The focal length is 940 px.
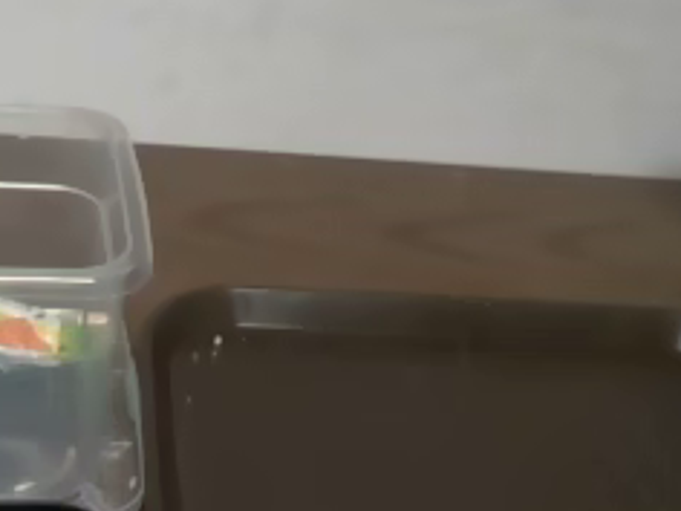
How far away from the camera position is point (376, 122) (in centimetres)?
62.9

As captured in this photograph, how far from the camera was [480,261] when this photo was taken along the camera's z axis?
538 millimetres

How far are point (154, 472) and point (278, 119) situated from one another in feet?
1.06

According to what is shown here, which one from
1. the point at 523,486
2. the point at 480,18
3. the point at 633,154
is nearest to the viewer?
the point at 523,486

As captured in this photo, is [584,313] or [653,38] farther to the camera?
[653,38]

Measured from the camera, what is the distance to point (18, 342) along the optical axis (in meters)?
0.27

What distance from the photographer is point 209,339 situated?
42.0cm

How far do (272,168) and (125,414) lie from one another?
276 millimetres

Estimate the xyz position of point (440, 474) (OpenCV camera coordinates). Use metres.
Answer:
(0.036, 0.084, 0.372)

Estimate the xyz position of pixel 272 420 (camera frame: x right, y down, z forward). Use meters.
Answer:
(-0.028, 0.067, 0.381)

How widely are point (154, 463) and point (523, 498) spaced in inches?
5.49

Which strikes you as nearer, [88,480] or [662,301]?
[88,480]

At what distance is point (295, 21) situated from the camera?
1.916 ft

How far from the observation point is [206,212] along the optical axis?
534 millimetres

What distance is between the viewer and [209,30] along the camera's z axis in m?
0.57

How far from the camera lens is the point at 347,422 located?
0.39 meters

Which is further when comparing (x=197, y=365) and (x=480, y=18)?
(x=480, y=18)

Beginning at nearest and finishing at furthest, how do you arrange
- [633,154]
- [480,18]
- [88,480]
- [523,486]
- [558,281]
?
[88,480] < [523,486] < [558,281] < [480,18] < [633,154]

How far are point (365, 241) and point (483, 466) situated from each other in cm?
18.2

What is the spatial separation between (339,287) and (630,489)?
166 millimetres

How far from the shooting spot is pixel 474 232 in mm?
570

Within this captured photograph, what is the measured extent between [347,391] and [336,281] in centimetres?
9.3

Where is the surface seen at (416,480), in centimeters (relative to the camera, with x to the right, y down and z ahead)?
(2.7, 8.6, 36.8)
